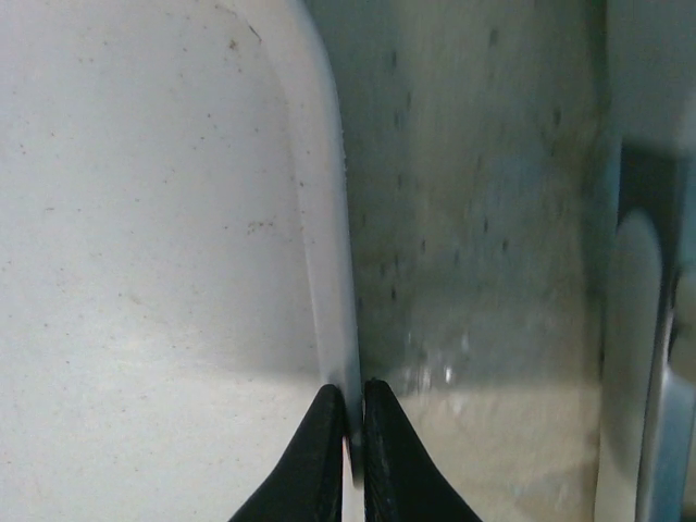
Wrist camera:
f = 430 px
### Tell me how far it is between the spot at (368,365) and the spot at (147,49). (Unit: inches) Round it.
3 inches

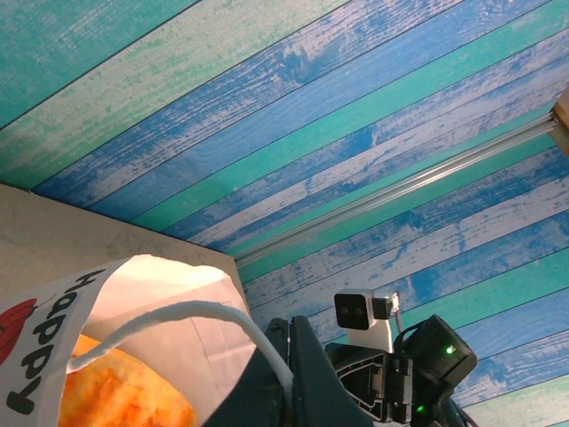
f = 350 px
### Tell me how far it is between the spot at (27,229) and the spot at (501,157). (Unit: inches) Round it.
41 inches

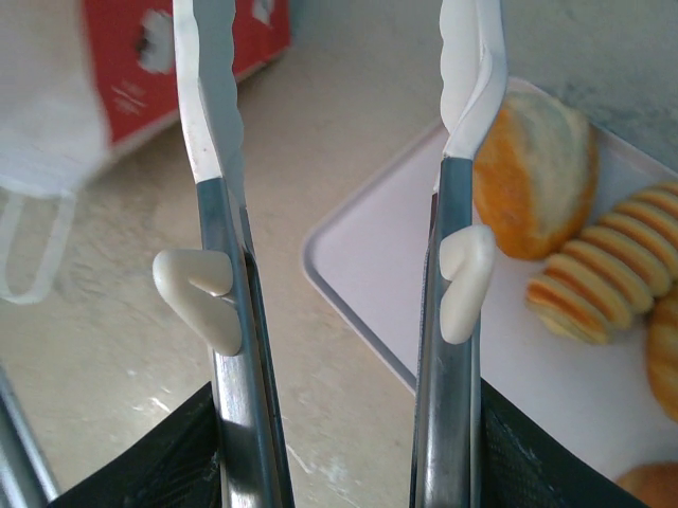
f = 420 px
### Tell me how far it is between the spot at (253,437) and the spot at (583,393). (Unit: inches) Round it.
11 inches

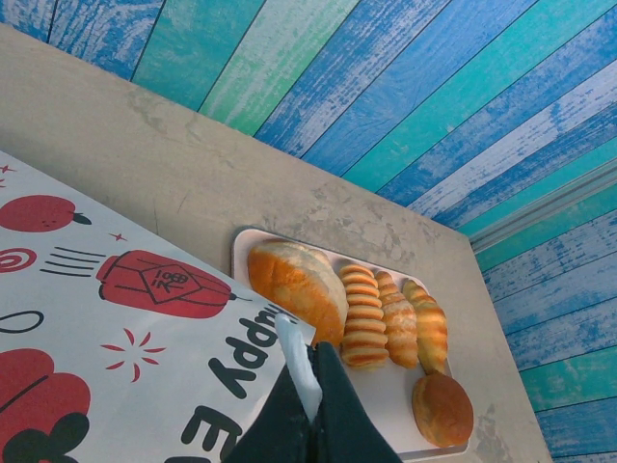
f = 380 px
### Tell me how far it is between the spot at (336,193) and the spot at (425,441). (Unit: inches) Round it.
16 inches

